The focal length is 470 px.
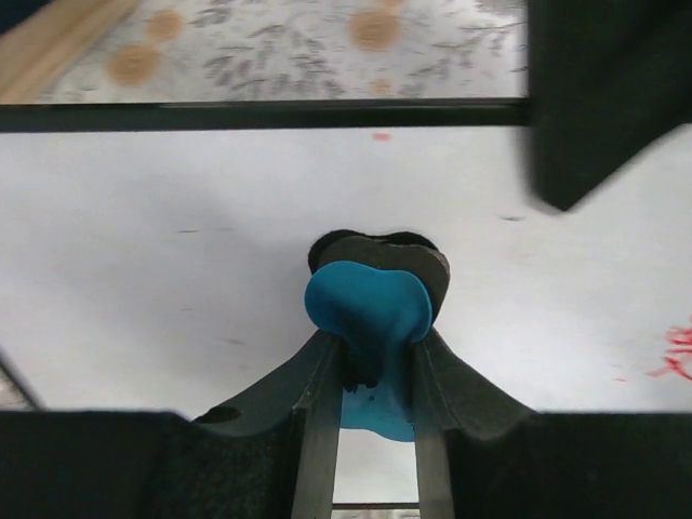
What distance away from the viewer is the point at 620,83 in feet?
0.30

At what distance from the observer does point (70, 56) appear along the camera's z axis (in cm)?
35.4

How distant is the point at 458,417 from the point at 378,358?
54 millimetres

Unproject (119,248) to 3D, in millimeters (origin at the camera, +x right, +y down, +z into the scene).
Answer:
(-64, -3, 137)

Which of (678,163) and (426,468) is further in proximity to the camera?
(678,163)

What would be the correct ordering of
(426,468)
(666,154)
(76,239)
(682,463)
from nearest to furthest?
(682,463)
(426,468)
(666,154)
(76,239)

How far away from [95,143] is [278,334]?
0.251 feet

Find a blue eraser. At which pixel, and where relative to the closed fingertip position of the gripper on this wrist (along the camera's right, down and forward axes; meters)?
(368, 300), offset (-0.005, -0.011, -0.032)

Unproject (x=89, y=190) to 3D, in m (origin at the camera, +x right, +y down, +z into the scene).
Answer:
(-0.066, -0.018, 0.127)

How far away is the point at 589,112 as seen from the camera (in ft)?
0.32

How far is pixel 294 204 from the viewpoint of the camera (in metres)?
0.13

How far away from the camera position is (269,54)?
1.136ft

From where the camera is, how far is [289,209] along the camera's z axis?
127 mm

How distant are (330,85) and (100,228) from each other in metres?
0.24

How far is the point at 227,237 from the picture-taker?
5.27 inches

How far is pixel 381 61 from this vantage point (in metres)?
0.34

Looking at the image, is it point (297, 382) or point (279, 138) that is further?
point (279, 138)

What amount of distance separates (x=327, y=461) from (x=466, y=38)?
33.0cm
